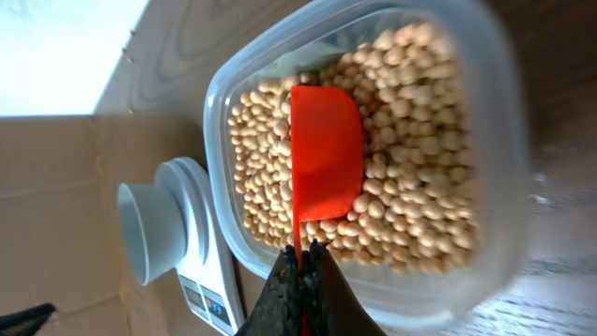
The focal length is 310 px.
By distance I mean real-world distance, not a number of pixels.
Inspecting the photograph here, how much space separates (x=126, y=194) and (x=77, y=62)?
16.10 inches

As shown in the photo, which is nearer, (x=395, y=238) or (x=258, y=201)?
(x=395, y=238)

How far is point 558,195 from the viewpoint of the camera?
12.2 cm

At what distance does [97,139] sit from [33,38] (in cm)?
53.6

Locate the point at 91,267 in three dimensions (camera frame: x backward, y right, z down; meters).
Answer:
(-0.968, -0.665, 0.318)

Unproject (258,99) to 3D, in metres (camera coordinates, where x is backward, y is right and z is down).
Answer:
(-0.167, -0.022, -0.038)

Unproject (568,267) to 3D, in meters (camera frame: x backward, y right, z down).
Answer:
(-0.123, 0.109, 0.040)

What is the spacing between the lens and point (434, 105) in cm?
10.4

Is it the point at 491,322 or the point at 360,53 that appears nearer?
the point at 360,53

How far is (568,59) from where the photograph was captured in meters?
0.114

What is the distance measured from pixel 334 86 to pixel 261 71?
0.041 m

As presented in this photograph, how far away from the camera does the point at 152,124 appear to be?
0.505 meters

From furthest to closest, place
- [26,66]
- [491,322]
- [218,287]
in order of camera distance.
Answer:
[26,66] > [218,287] > [491,322]

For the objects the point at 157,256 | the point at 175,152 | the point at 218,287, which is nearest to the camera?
the point at 157,256

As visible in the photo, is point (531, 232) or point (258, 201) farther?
point (258, 201)

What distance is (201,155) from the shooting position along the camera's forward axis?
0.375 meters

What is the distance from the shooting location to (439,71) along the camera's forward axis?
0.098m

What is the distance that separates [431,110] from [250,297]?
0.972 ft

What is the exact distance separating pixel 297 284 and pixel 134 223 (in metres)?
0.385

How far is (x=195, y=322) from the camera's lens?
487 mm

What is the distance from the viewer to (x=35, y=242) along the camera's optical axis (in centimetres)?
88.5

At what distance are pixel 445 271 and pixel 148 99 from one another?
20.53 inches

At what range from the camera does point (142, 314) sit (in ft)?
2.645
